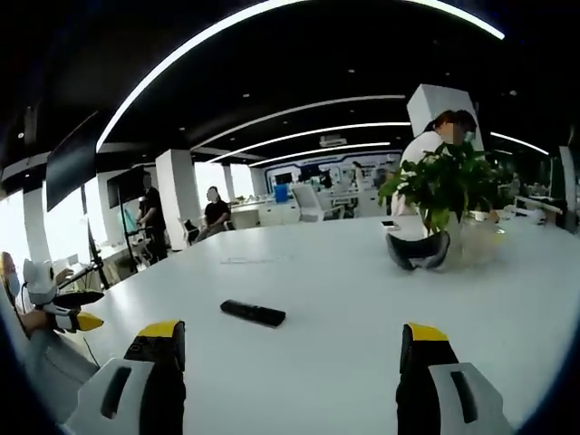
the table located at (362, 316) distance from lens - 29.5 centimeters.
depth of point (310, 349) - 24.8 centimeters.
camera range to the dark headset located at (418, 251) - 42.6 centimeters.
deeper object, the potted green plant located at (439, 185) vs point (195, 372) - The potted green plant located at (439, 185).
